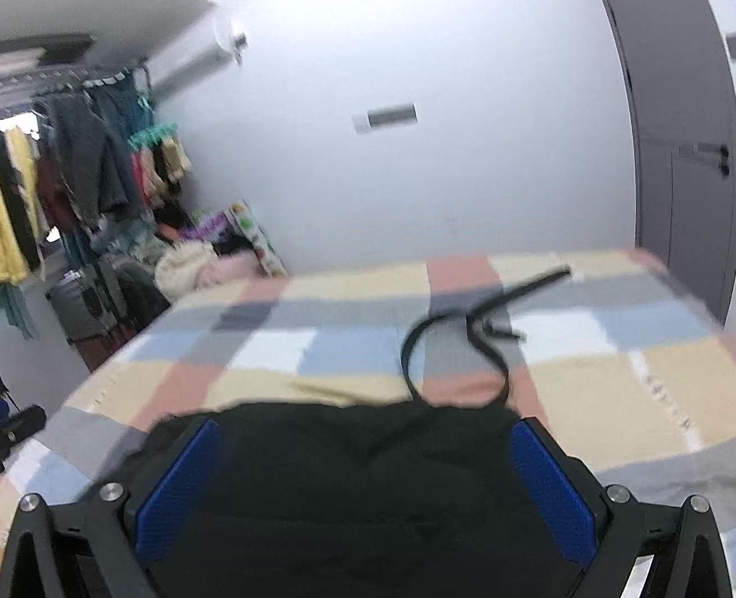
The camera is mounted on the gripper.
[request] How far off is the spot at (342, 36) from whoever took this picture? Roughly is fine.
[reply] 1.53 meters
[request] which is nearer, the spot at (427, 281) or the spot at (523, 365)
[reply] The spot at (523, 365)
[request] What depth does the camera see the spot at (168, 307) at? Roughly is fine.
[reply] 1.95 meters
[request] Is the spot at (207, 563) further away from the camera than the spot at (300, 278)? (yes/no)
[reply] No
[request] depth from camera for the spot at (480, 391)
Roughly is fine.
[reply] 0.52 meters
